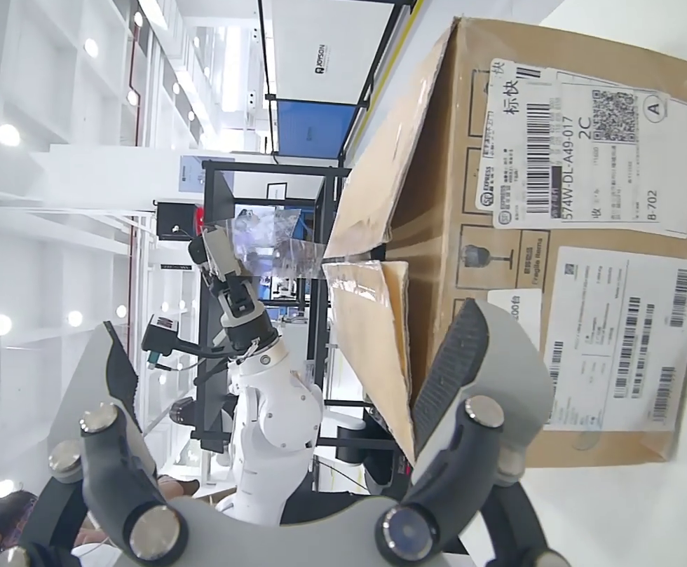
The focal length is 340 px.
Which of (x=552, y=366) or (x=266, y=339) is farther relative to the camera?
(x=266, y=339)

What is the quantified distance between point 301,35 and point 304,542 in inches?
136.56

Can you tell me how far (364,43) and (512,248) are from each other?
337.8 cm

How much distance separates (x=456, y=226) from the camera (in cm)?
18.0

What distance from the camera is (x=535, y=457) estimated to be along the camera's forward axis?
7.87 inches

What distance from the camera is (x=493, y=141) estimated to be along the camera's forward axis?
18.0 cm

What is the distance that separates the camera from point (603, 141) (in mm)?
191

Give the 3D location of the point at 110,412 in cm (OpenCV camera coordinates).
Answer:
(-5.1, 2.9, 6.8)

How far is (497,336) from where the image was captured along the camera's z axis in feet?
0.278

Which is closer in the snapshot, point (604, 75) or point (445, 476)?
point (445, 476)

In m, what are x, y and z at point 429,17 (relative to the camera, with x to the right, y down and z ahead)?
(0.554, -1.687, 2.199)

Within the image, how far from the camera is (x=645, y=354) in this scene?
203mm

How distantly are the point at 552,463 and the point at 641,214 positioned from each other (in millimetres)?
148

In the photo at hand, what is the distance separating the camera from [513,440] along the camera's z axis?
77 mm

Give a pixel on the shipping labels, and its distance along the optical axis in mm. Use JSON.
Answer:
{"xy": [589, 148], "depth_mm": 189}

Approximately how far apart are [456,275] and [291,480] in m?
0.353

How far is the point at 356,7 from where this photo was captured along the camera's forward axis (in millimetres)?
2528

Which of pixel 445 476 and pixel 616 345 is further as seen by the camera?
pixel 616 345
